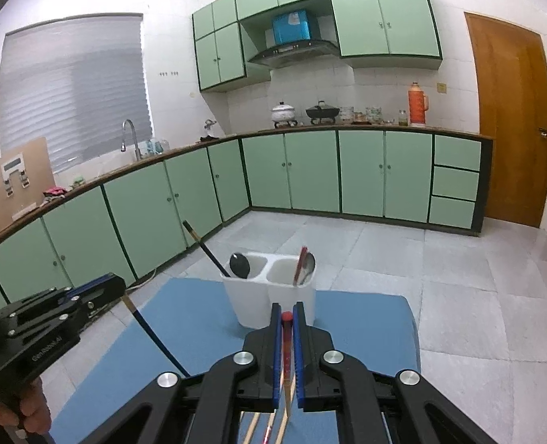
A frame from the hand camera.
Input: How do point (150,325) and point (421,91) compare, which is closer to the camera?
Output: I'd say point (150,325).
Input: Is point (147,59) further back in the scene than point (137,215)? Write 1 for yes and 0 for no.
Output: 1
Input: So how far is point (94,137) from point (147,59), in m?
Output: Close to 0.91 metres.
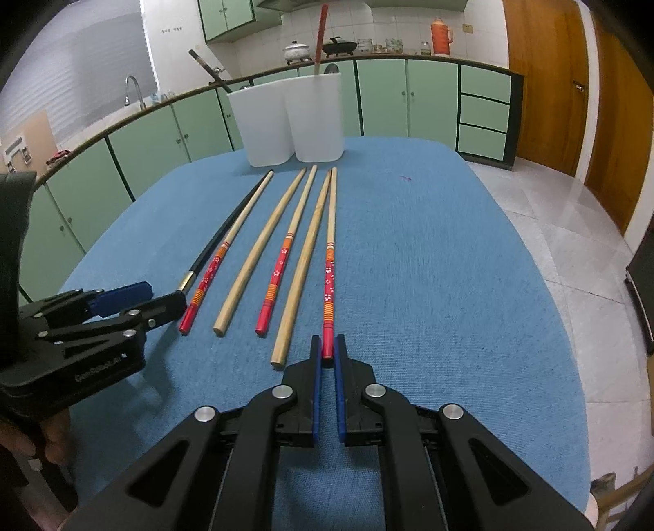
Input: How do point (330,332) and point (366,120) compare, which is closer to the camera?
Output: I'd say point (330,332).
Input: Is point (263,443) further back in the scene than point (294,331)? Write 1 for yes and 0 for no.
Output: 0
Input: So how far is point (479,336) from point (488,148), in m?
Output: Close to 1.88 metres.
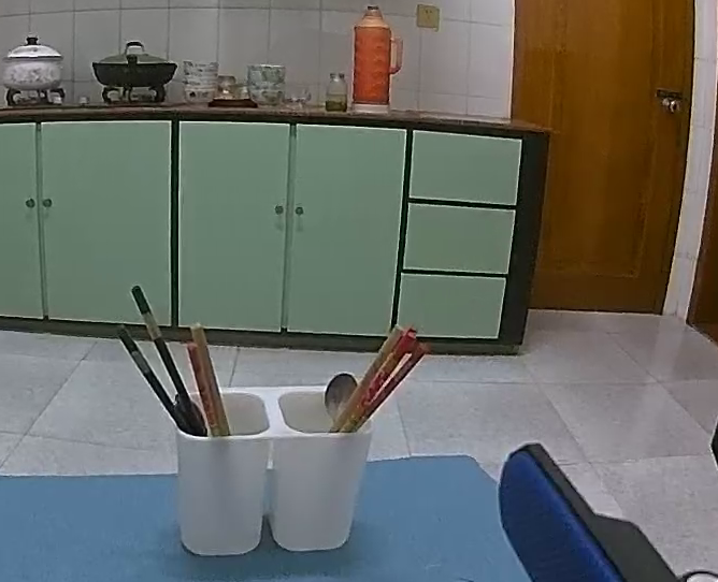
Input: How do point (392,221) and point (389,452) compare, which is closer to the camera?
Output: I'd say point (389,452).
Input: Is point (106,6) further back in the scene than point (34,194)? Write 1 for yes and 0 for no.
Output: 1
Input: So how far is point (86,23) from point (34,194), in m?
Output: Close to 0.82 metres.
